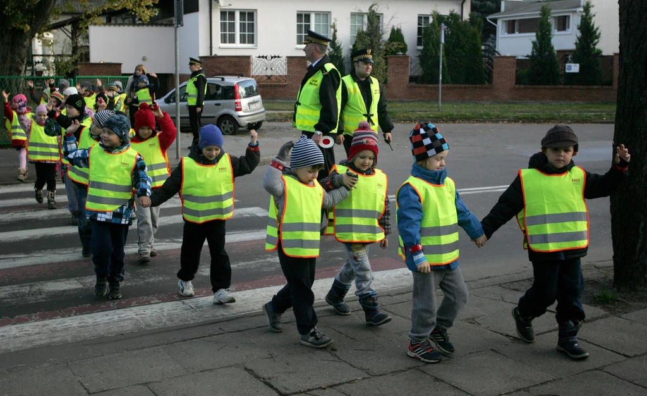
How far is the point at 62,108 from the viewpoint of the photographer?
9.66 meters

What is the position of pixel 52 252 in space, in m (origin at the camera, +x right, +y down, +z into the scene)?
(-3.13, 0.62, 8.48)

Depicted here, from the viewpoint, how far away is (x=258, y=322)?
596 centimetres

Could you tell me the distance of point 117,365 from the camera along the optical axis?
4934 mm

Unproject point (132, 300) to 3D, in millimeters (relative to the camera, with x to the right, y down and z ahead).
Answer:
(-1734, 926, 6680)

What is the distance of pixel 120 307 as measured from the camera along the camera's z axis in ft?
21.1

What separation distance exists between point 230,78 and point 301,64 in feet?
43.3

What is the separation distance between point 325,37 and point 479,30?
31.4 m

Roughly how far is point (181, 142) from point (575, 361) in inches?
607

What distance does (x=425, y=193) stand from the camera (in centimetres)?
498

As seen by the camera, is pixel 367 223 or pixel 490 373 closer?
pixel 490 373

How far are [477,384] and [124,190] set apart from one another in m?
3.56

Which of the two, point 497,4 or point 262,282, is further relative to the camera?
point 497,4

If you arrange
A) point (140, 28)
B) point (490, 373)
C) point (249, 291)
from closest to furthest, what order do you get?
point (490, 373), point (249, 291), point (140, 28)

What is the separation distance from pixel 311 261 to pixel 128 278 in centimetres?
281

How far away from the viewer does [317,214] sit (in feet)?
17.6

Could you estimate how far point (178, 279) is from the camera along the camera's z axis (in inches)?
290

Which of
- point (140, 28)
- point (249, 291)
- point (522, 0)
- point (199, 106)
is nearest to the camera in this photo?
point (249, 291)

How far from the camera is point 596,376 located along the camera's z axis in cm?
480

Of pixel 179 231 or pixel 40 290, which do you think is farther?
pixel 179 231

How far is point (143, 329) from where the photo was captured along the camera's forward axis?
5.84 meters

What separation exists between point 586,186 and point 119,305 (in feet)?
13.2

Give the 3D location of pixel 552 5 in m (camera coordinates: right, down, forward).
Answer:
(15.79, -13.26, 50.75)
